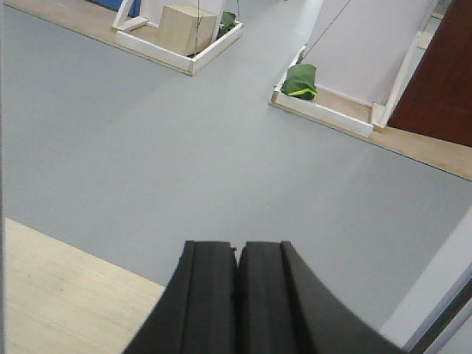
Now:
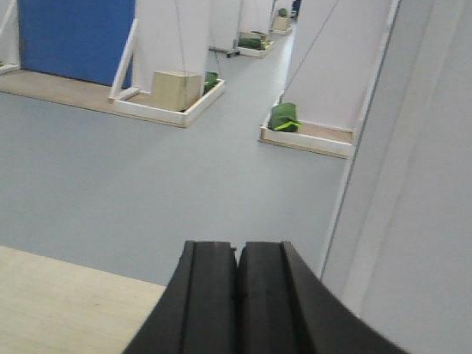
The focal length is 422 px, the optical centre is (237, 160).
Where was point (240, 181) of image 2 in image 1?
[242, 152]
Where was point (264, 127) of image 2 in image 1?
[278, 90]
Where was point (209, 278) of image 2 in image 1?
on the gripper
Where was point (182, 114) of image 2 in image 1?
[190, 60]
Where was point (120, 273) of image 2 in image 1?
[94, 252]
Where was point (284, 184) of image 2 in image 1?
[289, 161]
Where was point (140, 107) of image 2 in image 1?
[144, 44]
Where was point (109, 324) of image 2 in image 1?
[72, 317]
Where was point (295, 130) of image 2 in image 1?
[311, 98]
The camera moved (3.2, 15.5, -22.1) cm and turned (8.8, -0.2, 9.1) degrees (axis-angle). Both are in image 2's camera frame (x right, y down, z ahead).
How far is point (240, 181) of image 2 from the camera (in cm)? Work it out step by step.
Same point in image 1: (242, 152)
Lens distortion: small
Without the rotation = (242, 152) rotated by (-8.8, 0.2, -9.1) degrees = (247, 216)
Parallax in y = 216 − 181 = 35 px
Pixels from centre = 216 − 160 = 56 px
Depth = (focal length × move down − pixels from centre × move ahead) / parallax = (422 × 15.5 − 56 × (-22.1)) / 35 = (6541 − (-1237.6)) / 35 = 7778.6 / 35 = 222.2 cm
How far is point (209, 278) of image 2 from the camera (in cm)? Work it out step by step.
Same point in image 1: it moves with the camera, so can't triangulate
Estimated depth ≈ 9.3 cm
